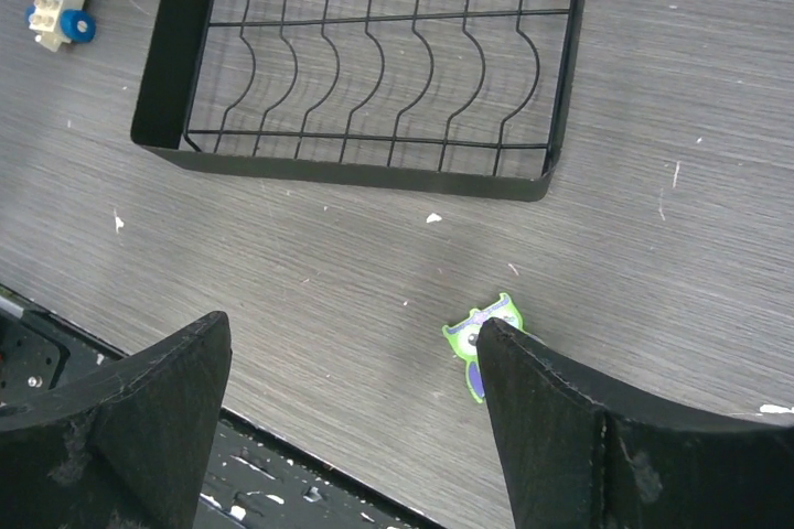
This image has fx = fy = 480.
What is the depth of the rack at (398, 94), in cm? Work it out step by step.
Physical size ~ 29.0 cm
Opposite edges: (147, 64), (568, 101)
Size in the image = sqrt((568 - 147)**2 + (101 - 64)**2) = 423 px
Distance from the camera = focal length * physical size / size in the image = 480 * 29.0 / 423 = 32.9 cm
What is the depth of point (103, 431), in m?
0.076
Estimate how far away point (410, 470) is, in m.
0.323
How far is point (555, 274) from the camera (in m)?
0.309
